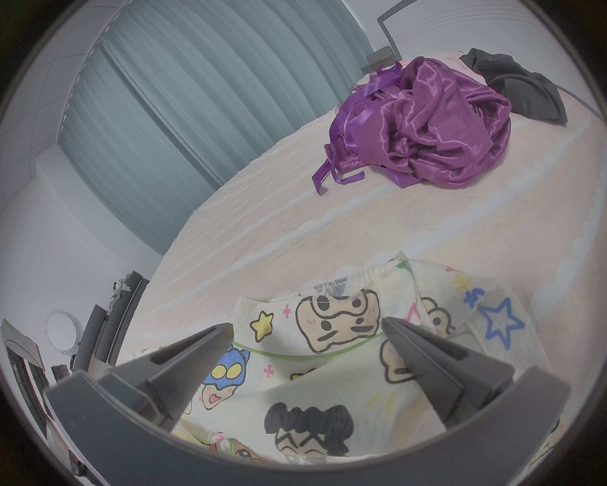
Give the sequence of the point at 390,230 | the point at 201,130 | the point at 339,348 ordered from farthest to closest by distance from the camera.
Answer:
the point at 201,130 → the point at 390,230 → the point at 339,348

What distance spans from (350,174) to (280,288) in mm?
164

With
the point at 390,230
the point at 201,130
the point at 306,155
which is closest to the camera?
the point at 390,230

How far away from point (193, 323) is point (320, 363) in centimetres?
20.2

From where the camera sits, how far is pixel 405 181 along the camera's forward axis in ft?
0.443

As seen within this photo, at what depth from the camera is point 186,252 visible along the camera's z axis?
18.82 inches

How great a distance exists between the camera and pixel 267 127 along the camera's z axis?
1112 millimetres

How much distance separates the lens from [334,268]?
12.8 cm

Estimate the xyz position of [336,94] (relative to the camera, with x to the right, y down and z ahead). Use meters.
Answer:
(0.262, -1.170, 0.991)

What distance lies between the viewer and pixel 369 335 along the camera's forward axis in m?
0.080

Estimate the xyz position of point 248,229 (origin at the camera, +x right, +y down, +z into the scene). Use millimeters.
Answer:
(-93, -23, 271)

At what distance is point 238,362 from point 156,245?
8.387ft

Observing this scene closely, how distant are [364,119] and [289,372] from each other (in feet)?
0.750

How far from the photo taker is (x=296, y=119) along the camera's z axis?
1088mm

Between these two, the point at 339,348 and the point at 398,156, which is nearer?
the point at 339,348

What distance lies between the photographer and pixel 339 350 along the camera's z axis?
0.082 metres

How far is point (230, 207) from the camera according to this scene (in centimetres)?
46.1

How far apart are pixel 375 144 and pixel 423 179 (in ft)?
0.184

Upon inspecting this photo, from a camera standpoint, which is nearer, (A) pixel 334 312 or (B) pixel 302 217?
(A) pixel 334 312

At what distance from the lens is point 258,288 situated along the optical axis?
162 mm

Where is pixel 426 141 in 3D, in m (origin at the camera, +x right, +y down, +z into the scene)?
(0.099, -0.082, 0.098)

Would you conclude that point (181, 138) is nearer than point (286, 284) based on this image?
No

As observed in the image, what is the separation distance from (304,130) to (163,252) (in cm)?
233.9
